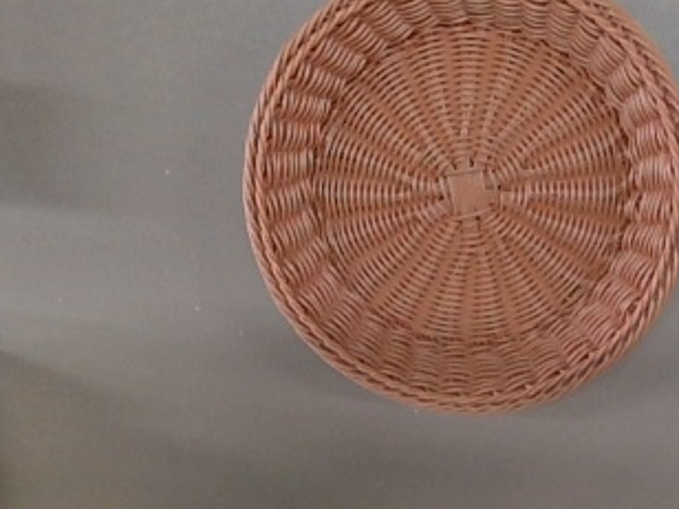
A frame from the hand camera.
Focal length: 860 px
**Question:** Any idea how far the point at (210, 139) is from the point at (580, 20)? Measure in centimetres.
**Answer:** ~27.0cm

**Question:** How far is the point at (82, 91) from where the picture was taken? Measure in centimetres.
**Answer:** ~65.8cm

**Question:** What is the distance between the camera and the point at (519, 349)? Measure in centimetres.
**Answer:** ~58.9cm

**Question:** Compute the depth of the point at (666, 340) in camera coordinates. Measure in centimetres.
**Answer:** ~59.1cm

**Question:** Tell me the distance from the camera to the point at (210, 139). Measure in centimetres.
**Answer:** ~64.3cm

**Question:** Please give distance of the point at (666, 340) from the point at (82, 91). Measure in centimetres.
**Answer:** ~45.3cm

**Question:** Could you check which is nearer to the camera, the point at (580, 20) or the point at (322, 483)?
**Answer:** The point at (580, 20)

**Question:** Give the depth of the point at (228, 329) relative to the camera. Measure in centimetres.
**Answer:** ~65.7cm

